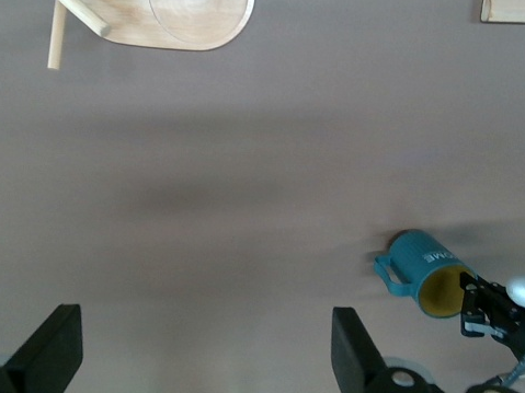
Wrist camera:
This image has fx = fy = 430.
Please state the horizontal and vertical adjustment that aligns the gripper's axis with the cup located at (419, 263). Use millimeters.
Right by 235 millimeters and down by 105 millimeters.
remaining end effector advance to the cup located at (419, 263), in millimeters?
~348 millimeters.
